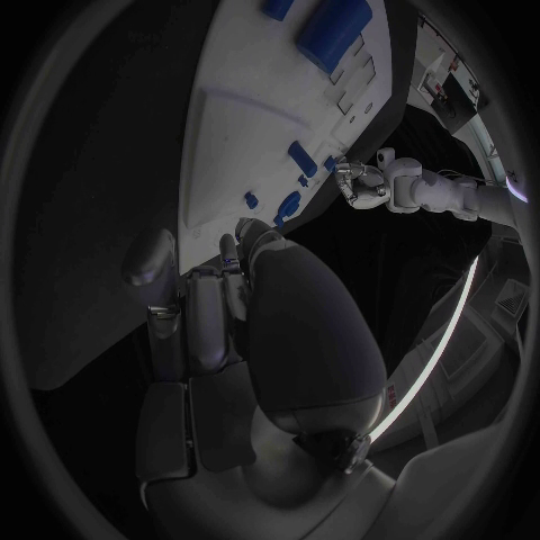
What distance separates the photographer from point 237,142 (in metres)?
0.098

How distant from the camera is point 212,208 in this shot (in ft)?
0.443

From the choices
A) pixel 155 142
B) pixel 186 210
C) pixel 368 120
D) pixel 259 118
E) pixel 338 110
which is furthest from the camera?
pixel 368 120

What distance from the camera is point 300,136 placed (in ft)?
0.468

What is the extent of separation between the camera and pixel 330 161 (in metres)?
0.248

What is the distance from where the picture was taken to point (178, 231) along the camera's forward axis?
14.2 centimetres

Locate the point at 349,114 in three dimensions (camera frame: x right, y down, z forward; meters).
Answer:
(0.131, -0.195, 0.168)

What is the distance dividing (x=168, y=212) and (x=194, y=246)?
2.50 inches

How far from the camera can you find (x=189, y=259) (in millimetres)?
193

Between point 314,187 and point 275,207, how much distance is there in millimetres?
142

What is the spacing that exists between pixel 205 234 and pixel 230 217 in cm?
3.8

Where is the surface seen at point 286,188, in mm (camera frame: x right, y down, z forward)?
(35, -110, 242)

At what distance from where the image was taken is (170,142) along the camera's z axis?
8.0cm

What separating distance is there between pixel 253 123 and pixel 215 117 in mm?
34

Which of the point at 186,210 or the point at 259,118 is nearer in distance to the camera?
the point at 259,118

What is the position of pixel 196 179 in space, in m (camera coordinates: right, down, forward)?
(-0.051, -0.053, 0.097)

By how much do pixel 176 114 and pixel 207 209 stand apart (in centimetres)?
7.3

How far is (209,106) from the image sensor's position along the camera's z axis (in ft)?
0.209

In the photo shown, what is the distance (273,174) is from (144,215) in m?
0.144

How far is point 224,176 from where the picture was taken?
116 mm

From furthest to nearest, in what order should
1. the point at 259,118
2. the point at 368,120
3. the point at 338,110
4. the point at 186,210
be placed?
the point at 368,120 → the point at 338,110 → the point at 186,210 → the point at 259,118

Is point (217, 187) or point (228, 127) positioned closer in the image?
point (228, 127)

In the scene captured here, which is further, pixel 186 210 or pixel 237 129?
pixel 186 210
